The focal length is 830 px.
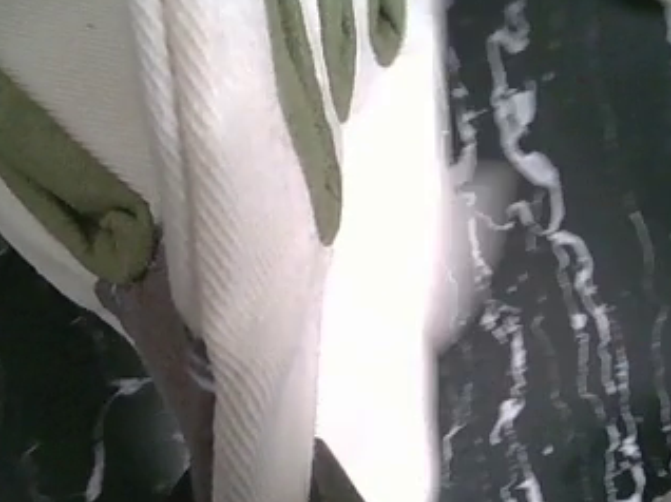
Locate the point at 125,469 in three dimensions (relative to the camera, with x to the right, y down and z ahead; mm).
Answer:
(-69, 71, 261)

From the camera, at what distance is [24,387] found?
0.808 ft

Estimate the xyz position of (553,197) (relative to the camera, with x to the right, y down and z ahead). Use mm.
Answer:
(95, -23, 375)

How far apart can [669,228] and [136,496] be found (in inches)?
11.41

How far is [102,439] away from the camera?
0.846 ft

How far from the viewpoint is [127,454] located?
0.262 m

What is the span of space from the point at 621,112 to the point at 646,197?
4.2 centimetres

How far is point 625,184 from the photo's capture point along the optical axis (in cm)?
40.1

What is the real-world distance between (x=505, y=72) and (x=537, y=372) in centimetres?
12.8

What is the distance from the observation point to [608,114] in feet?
1.305

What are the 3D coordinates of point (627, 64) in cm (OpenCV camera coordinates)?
(13.5, -8.6, 40.7)

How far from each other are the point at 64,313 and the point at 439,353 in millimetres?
152

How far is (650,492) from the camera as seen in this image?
0.402m

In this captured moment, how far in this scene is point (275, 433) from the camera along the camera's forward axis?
8.8 centimetres

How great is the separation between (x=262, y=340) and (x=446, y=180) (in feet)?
0.870

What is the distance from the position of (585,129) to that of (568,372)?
109 mm

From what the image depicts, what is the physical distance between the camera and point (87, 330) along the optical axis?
0.258 m

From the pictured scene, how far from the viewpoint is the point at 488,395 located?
34.9 centimetres

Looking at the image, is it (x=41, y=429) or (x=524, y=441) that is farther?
(x=524, y=441)
